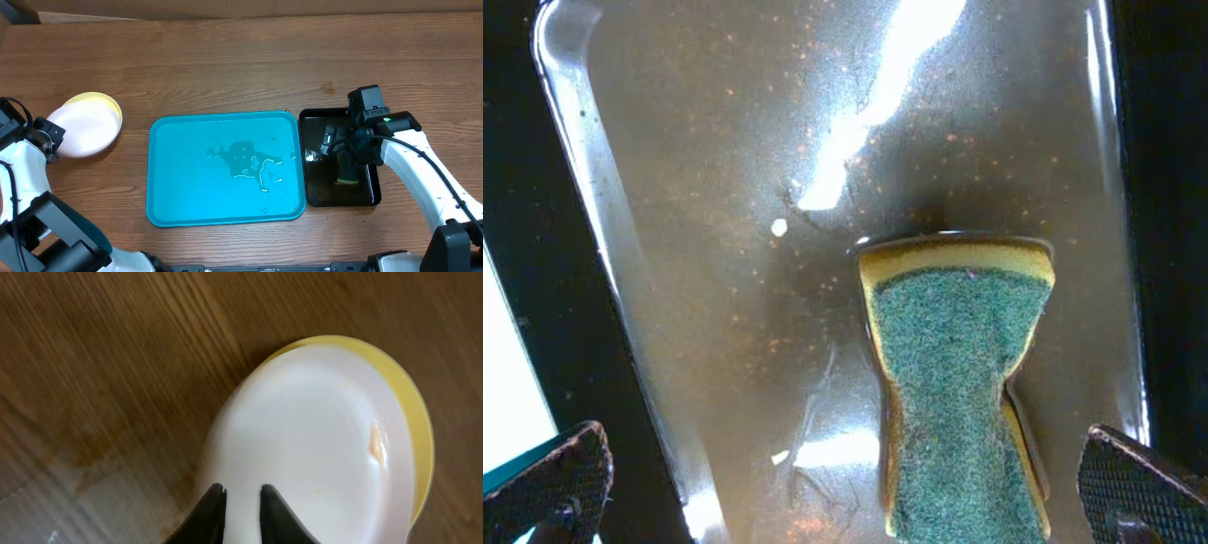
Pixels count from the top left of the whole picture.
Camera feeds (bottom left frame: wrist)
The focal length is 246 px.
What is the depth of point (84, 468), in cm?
18.8
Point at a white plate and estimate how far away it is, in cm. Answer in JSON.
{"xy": [309, 438], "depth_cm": 21.2}
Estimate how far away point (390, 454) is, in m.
0.22
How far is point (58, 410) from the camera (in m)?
0.19
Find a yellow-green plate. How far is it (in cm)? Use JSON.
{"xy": [411, 401], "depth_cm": 22.0}
